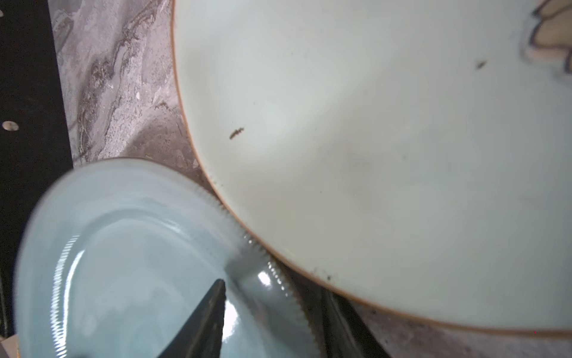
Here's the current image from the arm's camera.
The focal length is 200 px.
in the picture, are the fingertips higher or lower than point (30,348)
higher
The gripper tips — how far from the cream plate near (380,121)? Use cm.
roughly 8.4 centimetres
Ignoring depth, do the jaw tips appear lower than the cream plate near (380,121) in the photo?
yes
